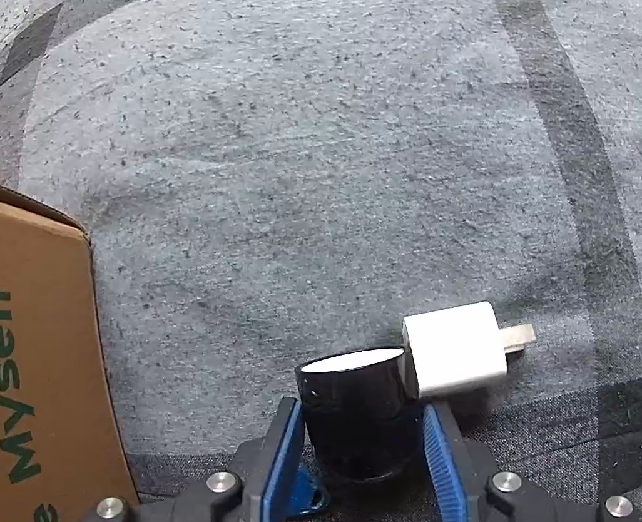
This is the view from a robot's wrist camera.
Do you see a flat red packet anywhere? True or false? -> False.
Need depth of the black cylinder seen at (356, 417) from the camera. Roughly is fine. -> Maybe 11 centimetres.
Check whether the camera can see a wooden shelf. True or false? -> False.
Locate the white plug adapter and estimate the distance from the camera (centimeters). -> (460, 351), 11 centimetres
